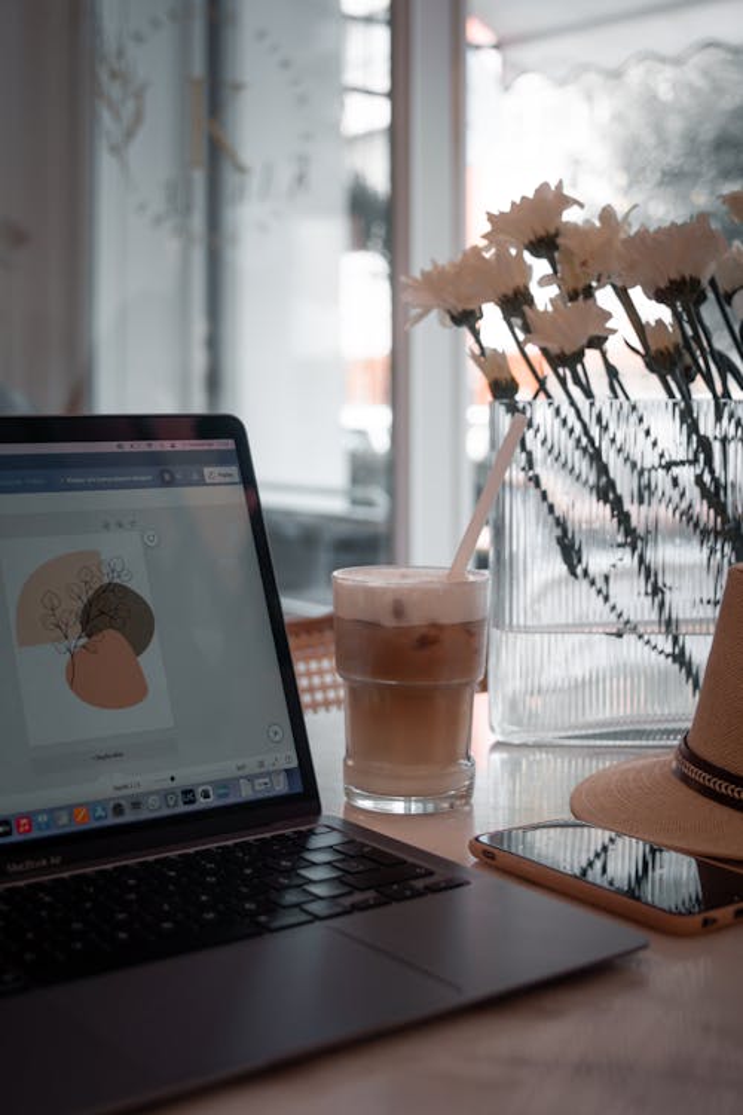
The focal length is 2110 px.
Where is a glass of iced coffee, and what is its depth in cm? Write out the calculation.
Position in the image: (407, 684)
Edge pixels: (407, 568), (410, 812)
Span in the image = sqrt((410 - 407)**2 + (812 - 568)**2) = 244 px
Actual span ~ 12.3 cm
Distance from the camera = focal length * actual span / span in the image = 2110 * 12.3 / 244 = 106.4 cm
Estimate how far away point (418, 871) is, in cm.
90.6
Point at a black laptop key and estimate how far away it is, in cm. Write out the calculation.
Position in the image: (387, 876)
Edge pixels: (344, 880), (430, 868)
Span in the image = sqrt((430 - 344)**2 + (880 - 868)**2) = 87 px
Actual span ~ 3.7 cm
Distance from the camera = focal length * actual span / span in the image = 2110 * 3.7 / 87 = 89.7 cm
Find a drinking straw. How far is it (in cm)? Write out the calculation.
Position in the image: (486, 497)
Edge pixels: (452, 580), (520, 414)
Span in the image = sqrt((520 - 452)**2 + (580 - 414)**2) = 179 px
Actual span ~ 9.1 cm
Distance from the camera = focal length * actual span / span in the image = 2110 * 9.1 / 179 = 107.3 cm
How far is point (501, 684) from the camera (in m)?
1.194
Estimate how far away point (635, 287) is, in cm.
114.0
